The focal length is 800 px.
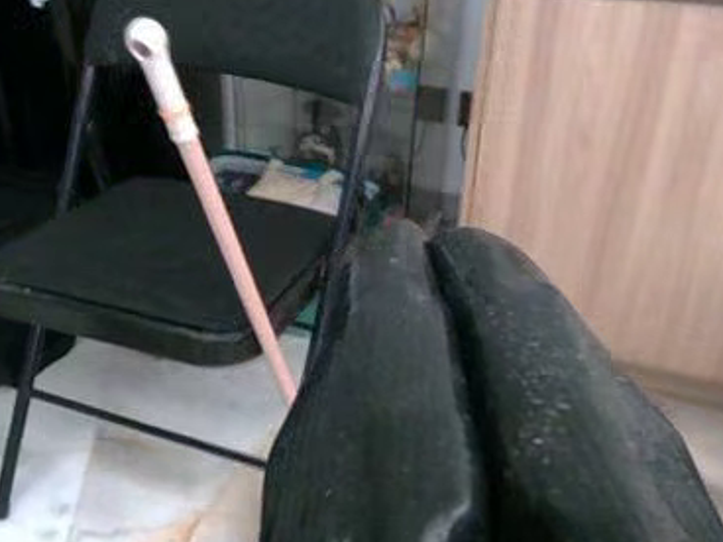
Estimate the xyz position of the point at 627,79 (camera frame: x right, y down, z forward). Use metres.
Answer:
(0.382, -0.275, 1.167)

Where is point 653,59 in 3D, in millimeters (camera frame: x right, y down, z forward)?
(410, -298, 1145)

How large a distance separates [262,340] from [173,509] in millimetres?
442

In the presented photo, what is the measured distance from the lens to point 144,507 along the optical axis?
1.157m

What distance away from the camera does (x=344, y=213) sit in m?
1.000

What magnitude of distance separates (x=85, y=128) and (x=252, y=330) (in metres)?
0.453

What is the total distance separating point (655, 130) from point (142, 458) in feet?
3.025

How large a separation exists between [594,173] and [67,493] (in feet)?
3.054

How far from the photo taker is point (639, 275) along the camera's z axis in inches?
51.35

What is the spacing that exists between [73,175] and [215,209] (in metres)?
0.472

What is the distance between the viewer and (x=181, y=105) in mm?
648

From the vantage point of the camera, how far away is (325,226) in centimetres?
107.6

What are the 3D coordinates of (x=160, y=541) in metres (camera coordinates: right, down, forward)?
(-0.282, 0.379, 1.108)

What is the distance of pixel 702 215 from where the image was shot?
122.6 centimetres

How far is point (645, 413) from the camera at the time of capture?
0.068 meters

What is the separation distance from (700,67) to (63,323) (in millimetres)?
909

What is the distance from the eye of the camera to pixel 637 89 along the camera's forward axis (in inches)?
46.05

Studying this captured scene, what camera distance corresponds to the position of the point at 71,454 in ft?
4.056
